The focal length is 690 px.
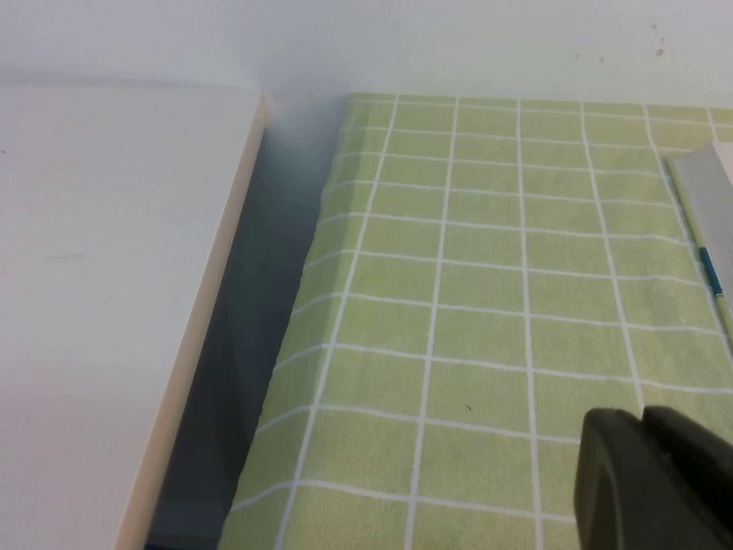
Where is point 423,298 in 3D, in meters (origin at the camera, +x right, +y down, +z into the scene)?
(0.031, 0.007, 0.353)

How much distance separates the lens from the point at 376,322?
338 millimetres

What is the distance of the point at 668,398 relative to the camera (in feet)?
1.005

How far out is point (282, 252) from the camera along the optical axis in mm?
633

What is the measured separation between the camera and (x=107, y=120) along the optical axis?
0.501 m

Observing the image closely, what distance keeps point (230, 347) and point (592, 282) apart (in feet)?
1.441

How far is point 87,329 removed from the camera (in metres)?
0.341

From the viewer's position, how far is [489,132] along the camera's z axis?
1.593 ft

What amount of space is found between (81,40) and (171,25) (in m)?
0.073

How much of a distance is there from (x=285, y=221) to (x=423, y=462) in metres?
0.370

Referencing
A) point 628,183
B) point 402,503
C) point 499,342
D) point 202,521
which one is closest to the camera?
point 402,503

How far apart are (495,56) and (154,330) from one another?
318 mm

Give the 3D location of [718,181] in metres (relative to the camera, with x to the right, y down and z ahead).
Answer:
(0.212, -0.062, 0.415)

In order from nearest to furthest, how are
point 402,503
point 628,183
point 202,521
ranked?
1. point 402,503
2. point 628,183
3. point 202,521

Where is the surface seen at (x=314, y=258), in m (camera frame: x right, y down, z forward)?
(-0.027, -0.015, 0.389)

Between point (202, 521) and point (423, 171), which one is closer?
point (423, 171)

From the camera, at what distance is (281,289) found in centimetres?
66.1

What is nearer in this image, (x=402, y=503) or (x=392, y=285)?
(x=402, y=503)

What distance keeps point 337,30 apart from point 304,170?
12.0cm

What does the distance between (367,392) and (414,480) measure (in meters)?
0.048

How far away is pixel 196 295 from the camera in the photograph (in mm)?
359

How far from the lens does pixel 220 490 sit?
0.829 meters

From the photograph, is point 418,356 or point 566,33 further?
point 566,33
